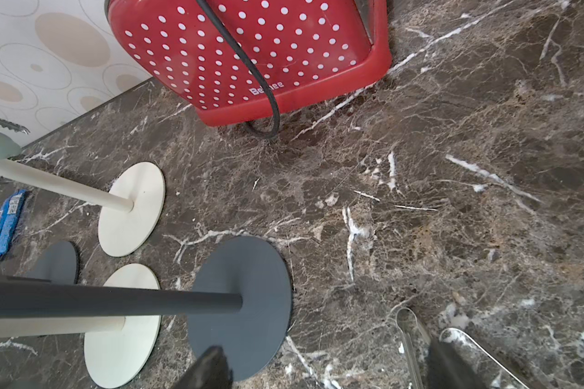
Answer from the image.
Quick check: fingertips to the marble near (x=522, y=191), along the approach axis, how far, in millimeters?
172
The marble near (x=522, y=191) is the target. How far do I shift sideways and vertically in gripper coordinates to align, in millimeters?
right: 165 and down: 34
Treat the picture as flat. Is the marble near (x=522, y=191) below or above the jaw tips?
above
